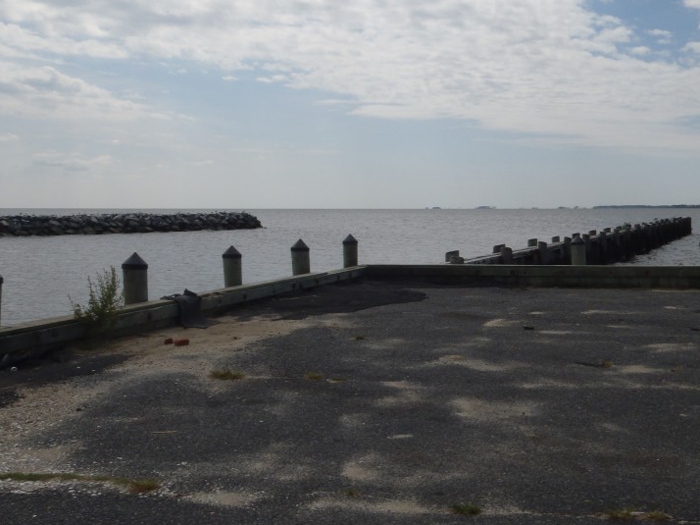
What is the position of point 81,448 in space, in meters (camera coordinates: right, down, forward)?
(-1.83, 1.27, 5.66)

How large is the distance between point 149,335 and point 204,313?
1.72 m

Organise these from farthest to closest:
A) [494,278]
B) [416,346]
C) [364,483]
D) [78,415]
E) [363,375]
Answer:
[494,278], [416,346], [363,375], [78,415], [364,483]

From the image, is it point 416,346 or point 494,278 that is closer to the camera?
point 416,346

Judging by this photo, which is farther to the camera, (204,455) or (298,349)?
(298,349)

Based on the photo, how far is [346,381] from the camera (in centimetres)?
754

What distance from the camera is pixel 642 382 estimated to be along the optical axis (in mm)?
7248

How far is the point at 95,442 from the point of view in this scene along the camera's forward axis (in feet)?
19.1

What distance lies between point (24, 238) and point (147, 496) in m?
76.2

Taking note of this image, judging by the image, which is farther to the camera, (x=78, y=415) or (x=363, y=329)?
(x=363, y=329)

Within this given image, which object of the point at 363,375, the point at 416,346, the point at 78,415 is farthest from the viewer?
the point at 416,346

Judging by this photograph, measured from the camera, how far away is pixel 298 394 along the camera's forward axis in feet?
23.1

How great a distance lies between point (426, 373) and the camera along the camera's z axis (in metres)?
7.80

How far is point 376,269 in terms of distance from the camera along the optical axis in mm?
18093

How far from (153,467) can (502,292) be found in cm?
1062

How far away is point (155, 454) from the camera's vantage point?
18.0 ft

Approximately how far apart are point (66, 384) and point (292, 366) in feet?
7.01

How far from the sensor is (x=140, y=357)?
8938mm

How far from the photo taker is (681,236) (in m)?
73.1

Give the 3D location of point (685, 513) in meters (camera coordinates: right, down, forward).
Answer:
(1.80, 1.34, 4.27)

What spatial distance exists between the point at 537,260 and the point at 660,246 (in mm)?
36854

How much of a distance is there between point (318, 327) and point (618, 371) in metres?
4.31

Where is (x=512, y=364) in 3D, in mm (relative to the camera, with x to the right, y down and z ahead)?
(1652, 1037, 8116)
